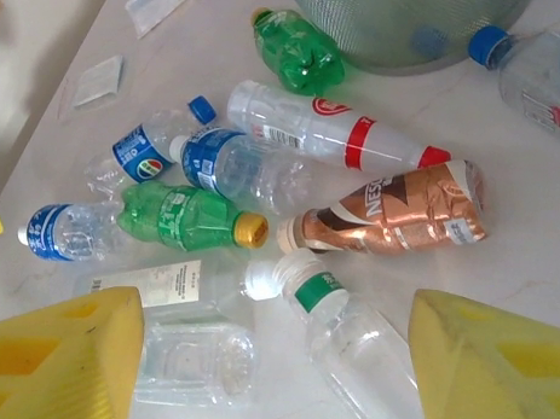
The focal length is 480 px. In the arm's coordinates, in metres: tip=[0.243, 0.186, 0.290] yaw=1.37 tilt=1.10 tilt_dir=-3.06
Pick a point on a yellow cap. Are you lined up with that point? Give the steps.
Yellow cap: pixel (252, 227)
Where the gripper would land, going straight down: (481, 400)
Offset right in the image ≈ -0.149 m
Offset up in the image ≈ 0.130 m
Image right, in the arm's axes = (cos(yaw), sin(yaw)) = (cos(1.37), sin(1.37)) = (0.199, 0.980)
Image up, in the arm's axes = (-sin(yaw), cos(yaw)) = (-0.980, 0.199)
Move = offset right · image right + offset up · image up = -0.149 · (0.199, 0.980) + 0.130 · (-0.980, 0.199) = (-0.157, -0.120) m
New position = tip + move = (0.243, 0.186) + (-0.157, -0.120) = (0.086, 0.066) m
Distance to move = √((-0.157)² + (-0.120)²) = 0.198 m
Lined up (within 0.02 m)? 0.198 ≥ 0.02, so no
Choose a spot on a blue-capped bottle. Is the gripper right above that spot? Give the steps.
Blue-capped bottle: pixel (139, 157)
Where the gripper would land, going straight down: (481, 400)
Offset right in the image ≈ -0.286 m
Offset up in the image ≈ 0.232 m
Image right, in the arm's axes = (cos(yaw), sin(yaw)) = (cos(1.37), sin(1.37)) = (0.199, 0.980)
Image up, in the arm's axes = (-sin(yaw), cos(yaw)) = (-0.980, 0.199)
Move = offset right · image right + offset up · image up = -0.286 · (0.199, 0.980) + 0.232 · (-0.980, 0.199) = (-0.284, -0.234) m
New position = tip + move = (0.243, 0.186) + (-0.284, -0.234) = (-0.041, -0.048) m
Distance to move = √((-0.284)² + (-0.234)²) = 0.368 m
Lined up (within 0.02 m)? 0.368 ≥ 0.02, so no
